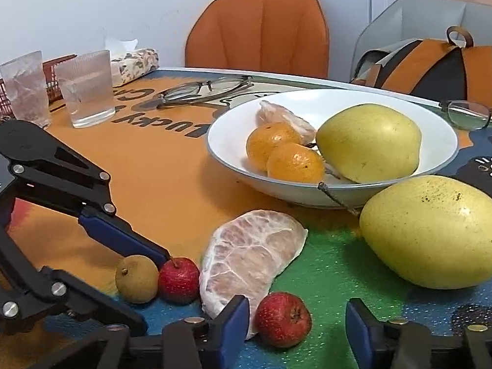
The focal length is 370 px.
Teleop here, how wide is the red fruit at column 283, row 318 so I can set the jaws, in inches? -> Probably around 1.0 inches.
